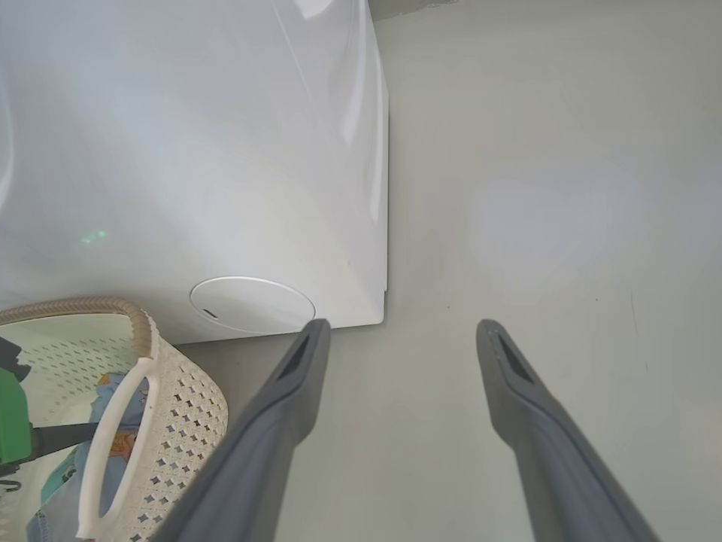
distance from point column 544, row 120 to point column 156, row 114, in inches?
about 18 inches
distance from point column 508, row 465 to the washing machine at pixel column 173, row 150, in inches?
about 12 inches
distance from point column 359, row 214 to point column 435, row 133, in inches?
about 12 inches
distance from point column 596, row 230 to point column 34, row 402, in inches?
about 25 inches
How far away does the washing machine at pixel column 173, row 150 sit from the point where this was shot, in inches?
about 8 inches
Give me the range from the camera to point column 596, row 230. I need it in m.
about 0.36 meters
